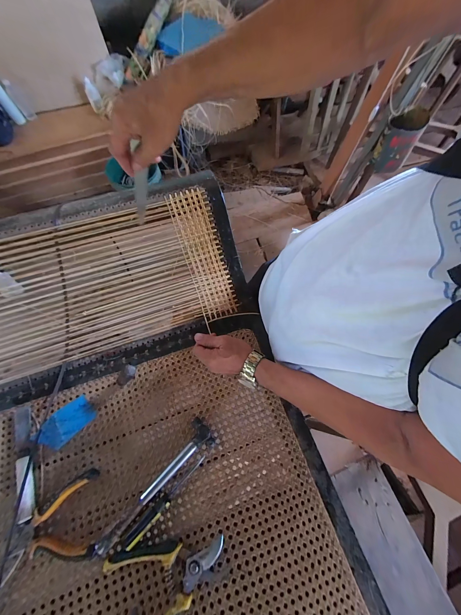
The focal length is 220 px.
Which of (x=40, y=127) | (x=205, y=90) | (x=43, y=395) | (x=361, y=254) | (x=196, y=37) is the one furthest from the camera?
(x=40, y=127)

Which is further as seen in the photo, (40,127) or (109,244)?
(40,127)

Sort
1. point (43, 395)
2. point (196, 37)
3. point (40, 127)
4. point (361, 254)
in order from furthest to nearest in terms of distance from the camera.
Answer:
point (40, 127)
point (196, 37)
point (43, 395)
point (361, 254)

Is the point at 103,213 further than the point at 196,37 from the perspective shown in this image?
No

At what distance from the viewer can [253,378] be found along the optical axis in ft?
1.355

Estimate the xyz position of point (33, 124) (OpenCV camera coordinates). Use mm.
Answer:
(-1181, -1093, 1346)

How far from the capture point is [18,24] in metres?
1.099

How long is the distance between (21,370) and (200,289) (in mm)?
418

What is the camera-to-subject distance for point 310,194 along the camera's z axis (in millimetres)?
1693

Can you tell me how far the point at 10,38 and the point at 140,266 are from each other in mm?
1659

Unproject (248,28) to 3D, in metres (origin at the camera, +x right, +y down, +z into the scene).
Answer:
(0.020, -0.306, 0.247)

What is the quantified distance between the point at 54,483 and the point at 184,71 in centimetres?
66.2

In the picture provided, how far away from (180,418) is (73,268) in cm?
39.1

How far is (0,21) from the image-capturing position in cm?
108.5

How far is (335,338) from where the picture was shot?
274mm

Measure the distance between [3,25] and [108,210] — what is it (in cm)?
156.1

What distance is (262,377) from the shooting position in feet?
1.303

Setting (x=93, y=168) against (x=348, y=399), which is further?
(x=93, y=168)

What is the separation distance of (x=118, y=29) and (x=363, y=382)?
2323 millimetres

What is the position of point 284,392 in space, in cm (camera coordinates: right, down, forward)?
(9.0, 14.1, 37.6)

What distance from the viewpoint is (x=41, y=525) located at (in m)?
0.373

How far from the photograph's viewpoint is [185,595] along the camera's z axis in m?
0.337

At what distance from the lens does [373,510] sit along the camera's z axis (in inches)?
18.62
